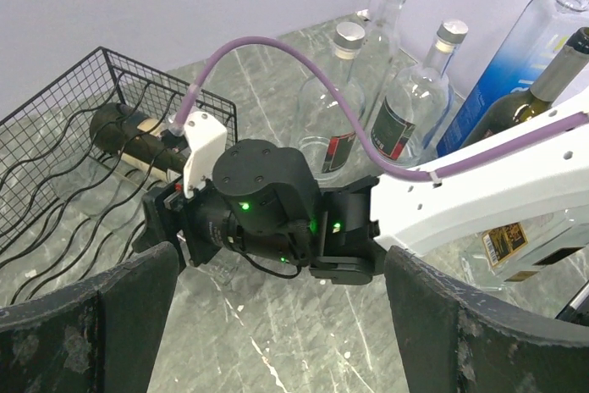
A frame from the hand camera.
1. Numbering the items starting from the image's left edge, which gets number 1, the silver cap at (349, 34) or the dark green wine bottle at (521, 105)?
The silver cap
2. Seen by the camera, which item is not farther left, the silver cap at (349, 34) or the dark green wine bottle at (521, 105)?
The dark green wine bottle
